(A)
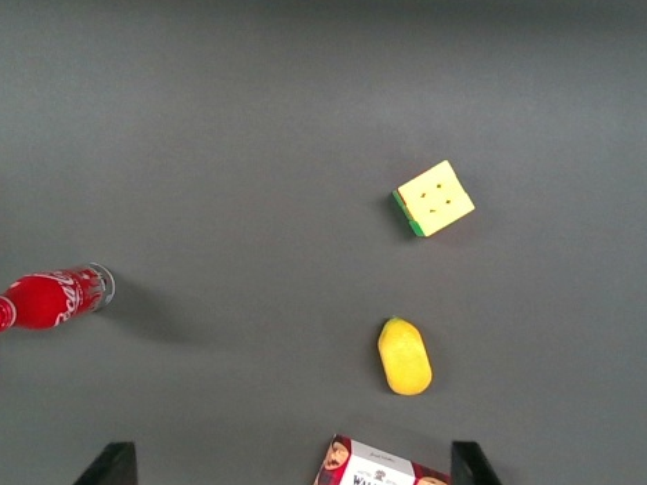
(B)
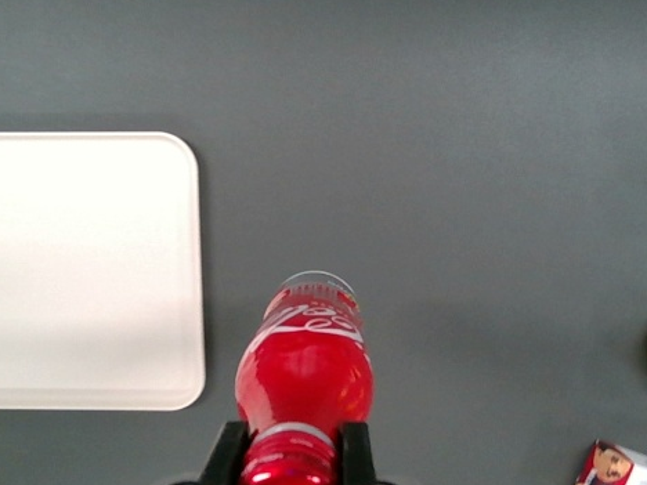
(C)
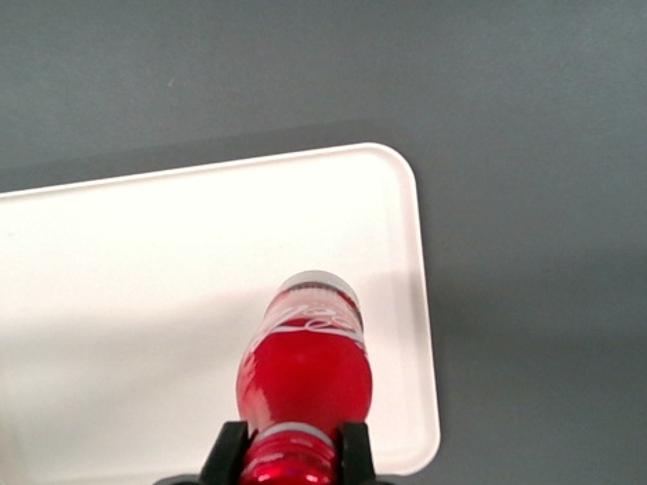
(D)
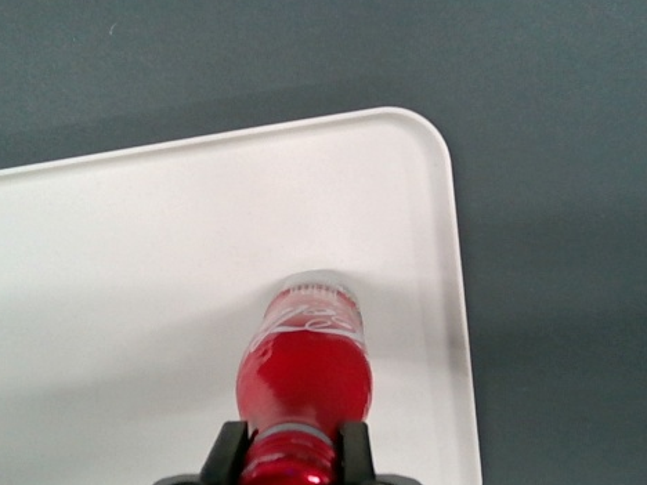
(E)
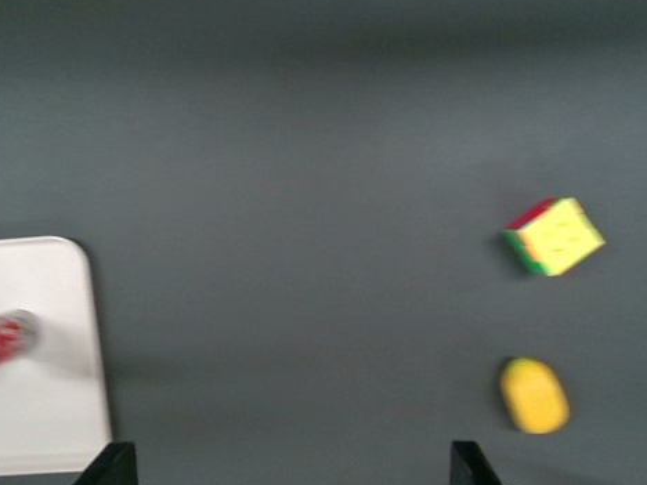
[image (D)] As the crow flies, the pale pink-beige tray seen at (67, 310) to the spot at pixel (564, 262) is 30.1 cm.
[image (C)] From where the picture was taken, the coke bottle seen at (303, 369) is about 17.3 cm away.
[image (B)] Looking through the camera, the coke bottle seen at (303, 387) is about 16.8 cm away.
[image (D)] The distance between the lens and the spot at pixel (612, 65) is 30.0 cm.
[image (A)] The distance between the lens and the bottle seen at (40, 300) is 46.1 cm.
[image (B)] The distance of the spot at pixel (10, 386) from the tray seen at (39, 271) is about 12.2 cm.
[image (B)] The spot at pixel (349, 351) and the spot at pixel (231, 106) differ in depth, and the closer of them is the spot at pixel (349, 351).
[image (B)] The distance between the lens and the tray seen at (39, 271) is 50.9 cm.
